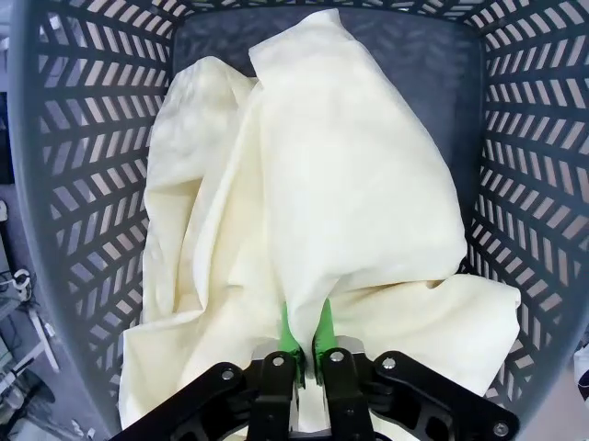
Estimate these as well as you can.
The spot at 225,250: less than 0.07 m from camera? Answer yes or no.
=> No
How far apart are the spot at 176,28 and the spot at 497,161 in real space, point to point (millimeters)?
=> 213 mm
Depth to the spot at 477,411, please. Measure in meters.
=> 0.070 m
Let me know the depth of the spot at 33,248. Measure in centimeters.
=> 10.6 cm
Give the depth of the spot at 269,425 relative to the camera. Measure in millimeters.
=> 74 mm
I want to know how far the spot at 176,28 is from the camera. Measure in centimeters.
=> 17.9 cm
